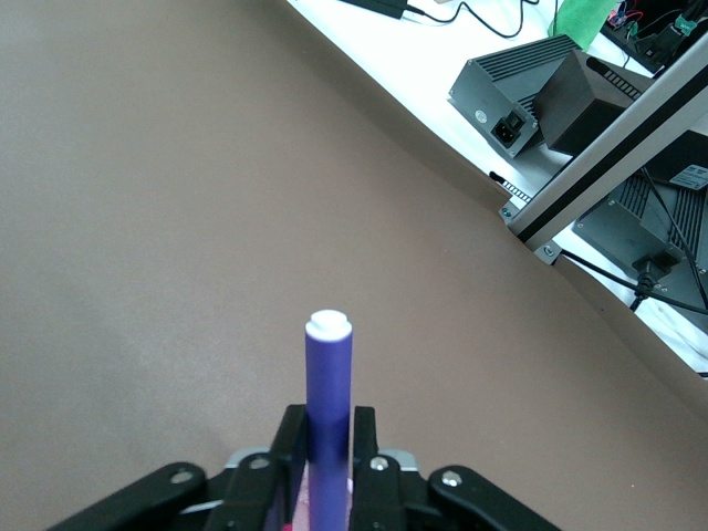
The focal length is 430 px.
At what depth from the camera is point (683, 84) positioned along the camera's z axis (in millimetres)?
285

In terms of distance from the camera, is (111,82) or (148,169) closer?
(148,169)

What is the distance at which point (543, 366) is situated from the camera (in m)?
0.37

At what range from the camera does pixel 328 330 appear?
13.5 centimetres

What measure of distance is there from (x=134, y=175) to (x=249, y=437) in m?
0.22

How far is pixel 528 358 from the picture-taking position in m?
0.37

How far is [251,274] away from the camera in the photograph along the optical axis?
1.079 ft

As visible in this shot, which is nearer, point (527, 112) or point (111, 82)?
point (111, 82)

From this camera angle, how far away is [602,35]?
812mm

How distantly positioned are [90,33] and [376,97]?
0.942 ft

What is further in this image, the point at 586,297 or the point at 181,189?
the point at 586,297

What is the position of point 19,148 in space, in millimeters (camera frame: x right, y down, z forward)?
(-254, -91, 320)

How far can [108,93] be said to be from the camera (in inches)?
14.60

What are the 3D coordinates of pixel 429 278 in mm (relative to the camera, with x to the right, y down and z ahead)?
(64, 7, 380)

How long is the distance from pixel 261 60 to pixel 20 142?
240 millimetres

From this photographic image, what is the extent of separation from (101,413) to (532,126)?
48.1cm

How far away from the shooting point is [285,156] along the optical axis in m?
0.40

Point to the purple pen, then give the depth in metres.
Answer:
[330, 365], 0.136 metres
